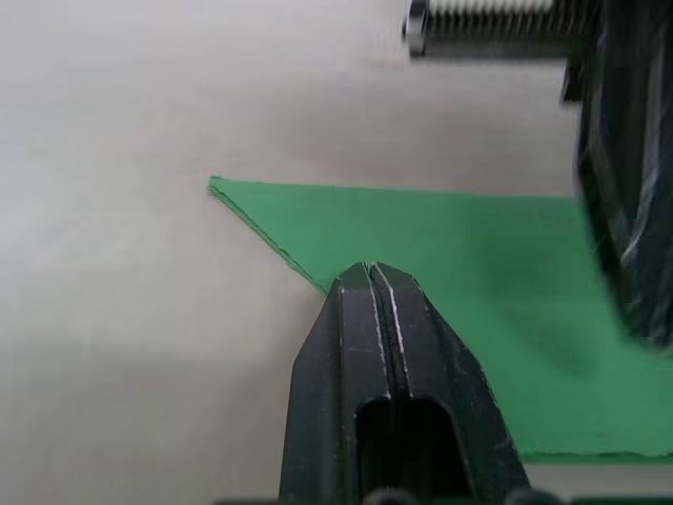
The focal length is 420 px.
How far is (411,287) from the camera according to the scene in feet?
0.248

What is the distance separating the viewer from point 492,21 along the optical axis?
107mm

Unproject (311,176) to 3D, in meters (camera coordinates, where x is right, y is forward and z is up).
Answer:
(-0.008, 0.132, 0.024)

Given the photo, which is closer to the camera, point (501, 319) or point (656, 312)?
point (656, 312)

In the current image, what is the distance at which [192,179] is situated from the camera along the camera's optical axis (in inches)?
5.19

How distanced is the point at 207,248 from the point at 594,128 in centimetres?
9.7

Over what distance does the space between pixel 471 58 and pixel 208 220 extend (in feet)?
0.290

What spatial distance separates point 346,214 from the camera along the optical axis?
0.120 m

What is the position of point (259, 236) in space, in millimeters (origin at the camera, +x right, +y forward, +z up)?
(-22, 118, 4)

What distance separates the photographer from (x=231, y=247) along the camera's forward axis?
4.59 inches

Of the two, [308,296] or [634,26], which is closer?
[634,26]

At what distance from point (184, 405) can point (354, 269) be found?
0.157ft

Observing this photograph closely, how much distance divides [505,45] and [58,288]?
13.4 cm

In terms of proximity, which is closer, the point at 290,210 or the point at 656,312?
the point at 656,312

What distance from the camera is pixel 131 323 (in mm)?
102

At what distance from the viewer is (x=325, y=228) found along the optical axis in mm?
116

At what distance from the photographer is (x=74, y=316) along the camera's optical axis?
0.337ft

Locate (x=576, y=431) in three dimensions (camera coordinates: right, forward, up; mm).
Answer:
(48, 82, -36)

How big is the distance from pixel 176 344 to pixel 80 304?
29 mm

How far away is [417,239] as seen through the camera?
0.374 ft

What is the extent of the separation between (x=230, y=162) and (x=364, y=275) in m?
0.075
